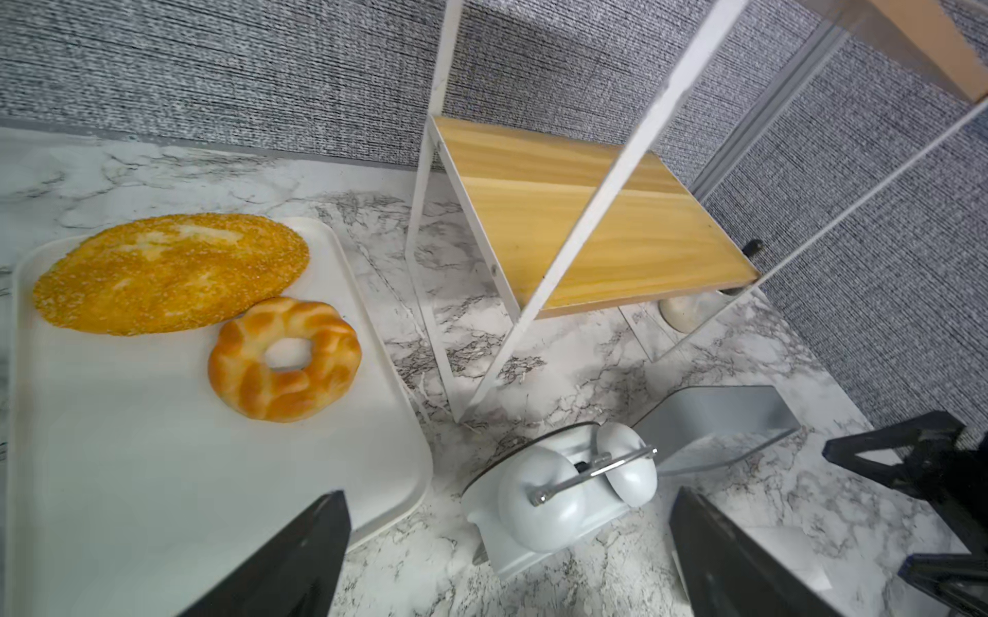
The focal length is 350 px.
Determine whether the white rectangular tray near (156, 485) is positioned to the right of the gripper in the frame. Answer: nope
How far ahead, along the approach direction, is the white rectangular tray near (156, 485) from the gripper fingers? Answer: The white rectangular tray near (156, 485) is 3.4 inches ahead.
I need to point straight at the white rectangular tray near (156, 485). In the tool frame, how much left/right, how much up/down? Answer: Aligning the claw with the white rectangular tray near (156, 485) in the gripper's own frame takes 8.7 inches to the left and 4.0 inches down.
